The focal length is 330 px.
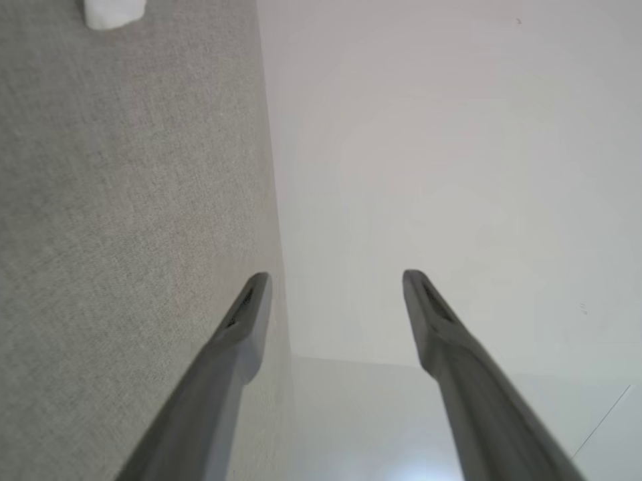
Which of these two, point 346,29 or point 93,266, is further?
point 346,29

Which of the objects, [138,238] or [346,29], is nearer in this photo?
[138,238]

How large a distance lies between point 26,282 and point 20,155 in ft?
0.152

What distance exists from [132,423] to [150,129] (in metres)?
0.157

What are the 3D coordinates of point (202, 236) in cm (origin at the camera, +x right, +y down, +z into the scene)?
(-8.0, -0.3, 22.7)

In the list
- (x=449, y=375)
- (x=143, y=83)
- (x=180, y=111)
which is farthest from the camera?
(x=180, y=111)

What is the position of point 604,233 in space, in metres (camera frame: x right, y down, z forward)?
(0.512, -0.012, 0.553)

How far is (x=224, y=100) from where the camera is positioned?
0.247 m

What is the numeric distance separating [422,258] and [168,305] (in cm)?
55.7

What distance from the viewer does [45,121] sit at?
122 mm

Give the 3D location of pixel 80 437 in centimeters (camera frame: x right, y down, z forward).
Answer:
(-10.9, 9.0, 15.1)

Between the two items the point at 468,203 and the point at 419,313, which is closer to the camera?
the point at 419,313

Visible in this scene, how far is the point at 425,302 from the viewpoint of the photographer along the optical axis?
0.086m

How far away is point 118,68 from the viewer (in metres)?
0.149

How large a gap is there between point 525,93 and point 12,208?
0.578 meters

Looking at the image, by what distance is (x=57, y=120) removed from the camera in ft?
0.414

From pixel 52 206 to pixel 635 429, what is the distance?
1.374 m

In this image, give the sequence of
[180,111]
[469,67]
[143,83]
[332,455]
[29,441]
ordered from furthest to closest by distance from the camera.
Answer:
[332,455] > [469,67] > [180,111] > [143,83] > [29,441]

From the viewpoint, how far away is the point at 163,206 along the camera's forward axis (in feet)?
0.613

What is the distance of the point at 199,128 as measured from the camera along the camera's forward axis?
216mm

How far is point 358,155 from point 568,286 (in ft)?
1.647

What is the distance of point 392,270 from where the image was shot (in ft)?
2.297

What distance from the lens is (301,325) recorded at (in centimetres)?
85.6
